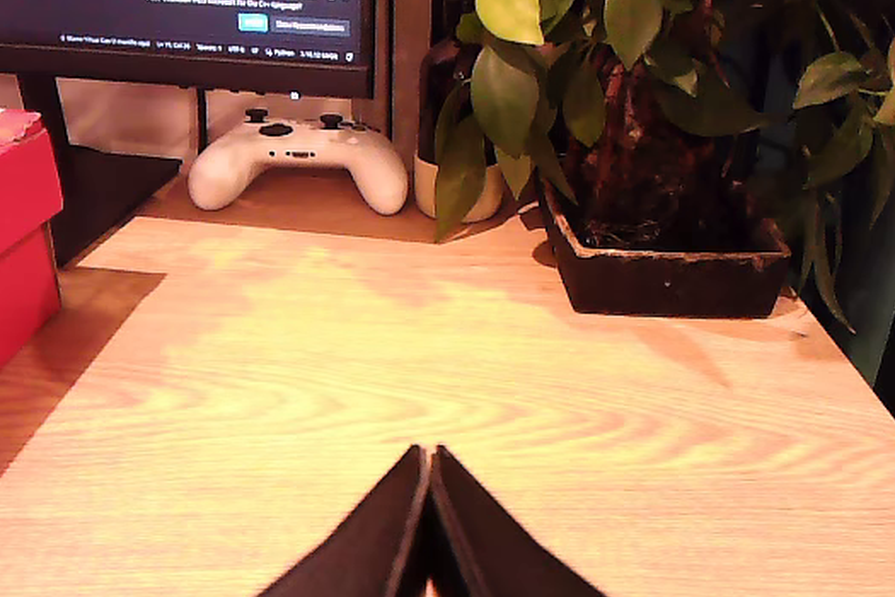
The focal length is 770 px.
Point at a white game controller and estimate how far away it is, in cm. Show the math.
Position in the image: (299, 161)
Opposite edges: (197, 159), (403, 165)
Size in the image = √((403 - 197)² + (165 - 159)²) = 206 px
Physical size ≈ 15.2 cm
Distance = focal length · physical size / size in the image = 770 · 15.2 / 206 = 56.8 cm
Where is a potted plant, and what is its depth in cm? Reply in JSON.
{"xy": [677, 260], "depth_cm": 43.4}
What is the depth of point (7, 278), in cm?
39.2
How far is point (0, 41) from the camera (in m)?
0.460
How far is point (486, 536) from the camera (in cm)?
9.7
